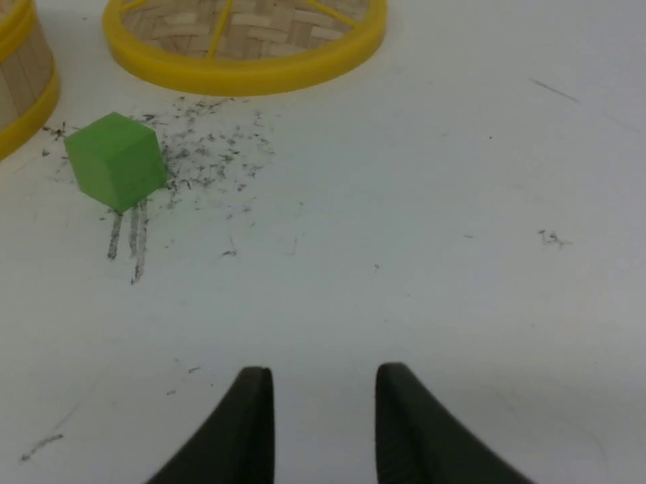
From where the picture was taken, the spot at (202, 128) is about 342 millimeters away.
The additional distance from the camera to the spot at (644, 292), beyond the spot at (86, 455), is 52 millimeters.
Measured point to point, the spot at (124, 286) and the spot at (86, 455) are 76 millimeters apart.
